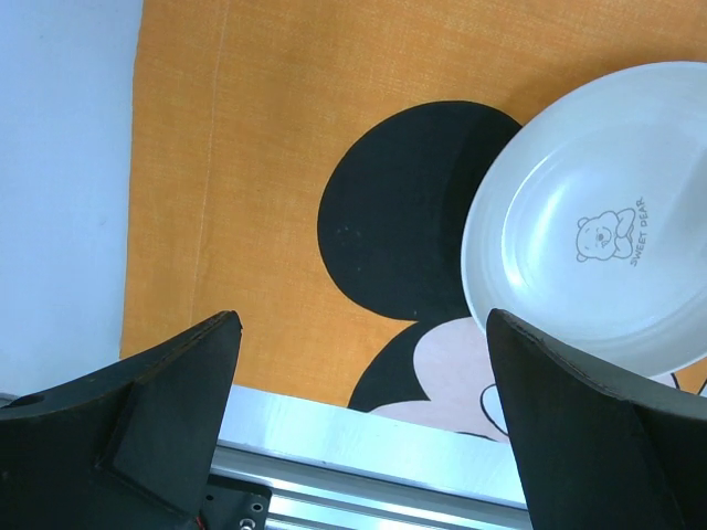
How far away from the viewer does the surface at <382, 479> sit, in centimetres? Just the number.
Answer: 36.3
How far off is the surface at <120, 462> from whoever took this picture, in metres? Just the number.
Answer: 0.078
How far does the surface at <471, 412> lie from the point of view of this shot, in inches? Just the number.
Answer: 13.0
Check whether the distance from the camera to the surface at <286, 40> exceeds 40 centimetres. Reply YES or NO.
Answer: NO
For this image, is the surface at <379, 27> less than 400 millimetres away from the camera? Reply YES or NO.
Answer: YES
